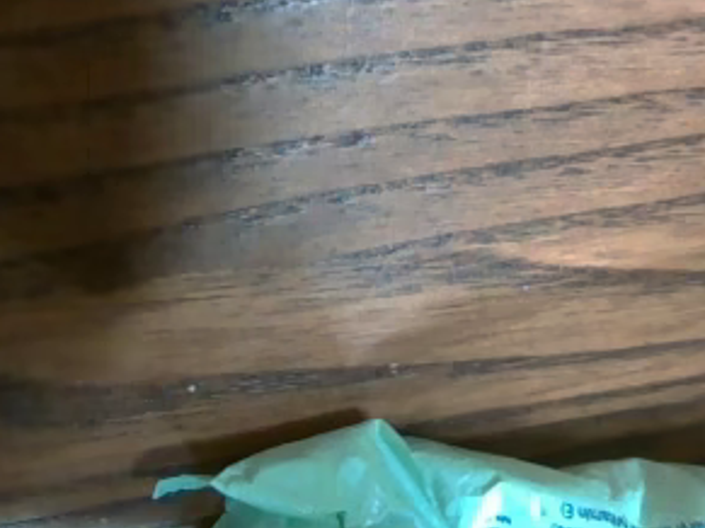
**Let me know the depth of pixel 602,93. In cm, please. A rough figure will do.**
About 9 cm.

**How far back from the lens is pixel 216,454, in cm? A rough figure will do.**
It's about 9 cm away.

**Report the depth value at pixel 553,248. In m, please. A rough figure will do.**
About 0.10 m.

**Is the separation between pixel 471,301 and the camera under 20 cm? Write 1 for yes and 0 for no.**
1

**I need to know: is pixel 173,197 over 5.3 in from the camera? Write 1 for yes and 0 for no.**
0

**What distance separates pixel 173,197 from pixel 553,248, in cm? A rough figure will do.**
That's roughly 5 cm.

